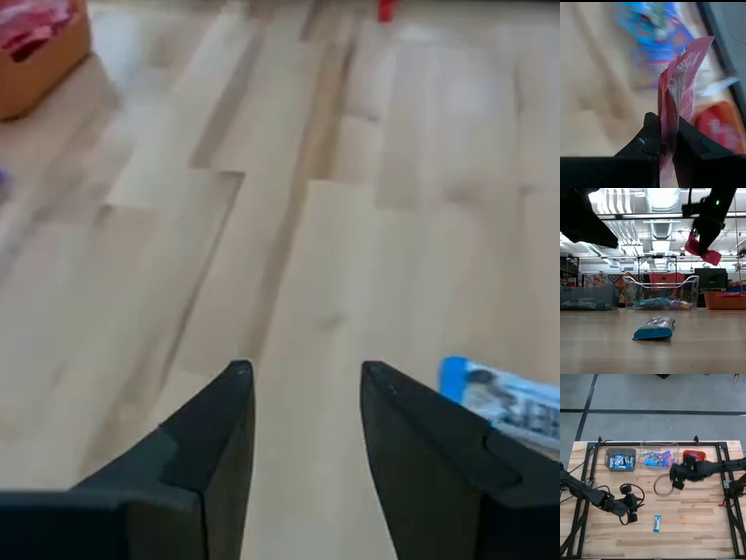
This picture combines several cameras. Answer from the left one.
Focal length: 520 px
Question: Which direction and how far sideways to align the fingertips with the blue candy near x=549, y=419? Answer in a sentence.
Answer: For the fingers to line up with the blue candy near x=549, y=419, the hand should shift 0.113 m to the right.

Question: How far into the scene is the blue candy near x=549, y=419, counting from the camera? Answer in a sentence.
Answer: The estimated depth of the blue candy near x=549, y=419 from the camera is 0.222 m.

